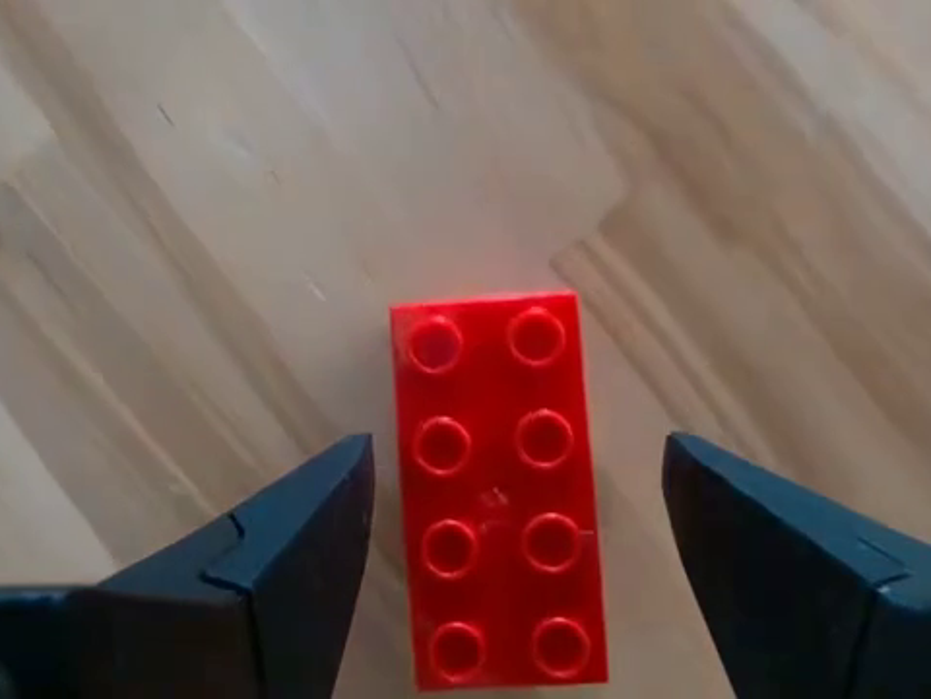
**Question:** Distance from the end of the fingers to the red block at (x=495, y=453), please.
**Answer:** 0.5 inches, roughly.

